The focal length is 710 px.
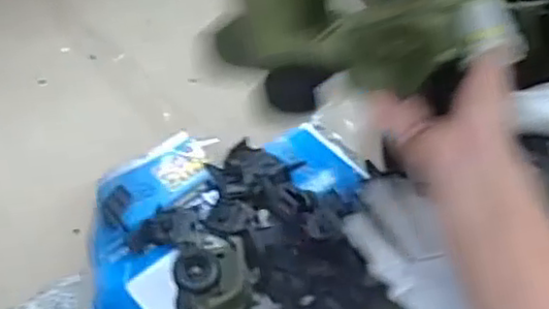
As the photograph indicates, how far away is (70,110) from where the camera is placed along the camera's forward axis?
0.827 m

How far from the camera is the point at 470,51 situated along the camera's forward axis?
0.424 m

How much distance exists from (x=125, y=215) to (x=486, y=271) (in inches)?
16.72

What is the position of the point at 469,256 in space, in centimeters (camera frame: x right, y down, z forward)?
(10.5, 5.5, 37.8)

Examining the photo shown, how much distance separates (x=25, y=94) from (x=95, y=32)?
0.129m

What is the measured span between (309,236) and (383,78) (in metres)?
0.262

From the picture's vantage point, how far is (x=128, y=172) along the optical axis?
0.746m

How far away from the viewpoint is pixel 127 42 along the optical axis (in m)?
0.896

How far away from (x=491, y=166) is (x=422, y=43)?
111 millimetres

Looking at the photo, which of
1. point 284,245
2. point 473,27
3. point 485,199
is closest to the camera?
point 485,199

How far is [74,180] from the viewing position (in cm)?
78.9

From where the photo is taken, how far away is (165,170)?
2.517ft

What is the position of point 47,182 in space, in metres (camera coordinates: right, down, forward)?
(-0.250, 0.032, 0.783)

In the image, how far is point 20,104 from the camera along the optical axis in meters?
0.815

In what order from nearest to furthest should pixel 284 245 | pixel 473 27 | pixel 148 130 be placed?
pixel 473 27 < pixel 284 245 < pixel 148 130

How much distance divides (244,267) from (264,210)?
4.68 inches

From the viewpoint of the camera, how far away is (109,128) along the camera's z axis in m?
0.825

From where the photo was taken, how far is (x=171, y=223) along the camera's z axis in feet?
2.412

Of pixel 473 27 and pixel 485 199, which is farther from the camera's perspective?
pixel 473 27

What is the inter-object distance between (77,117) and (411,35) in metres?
0.484

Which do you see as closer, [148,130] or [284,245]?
[284,245]

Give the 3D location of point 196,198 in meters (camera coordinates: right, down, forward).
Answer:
(-0.084, 0.049, 0.762)

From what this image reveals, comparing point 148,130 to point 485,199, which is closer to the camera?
point 485,199
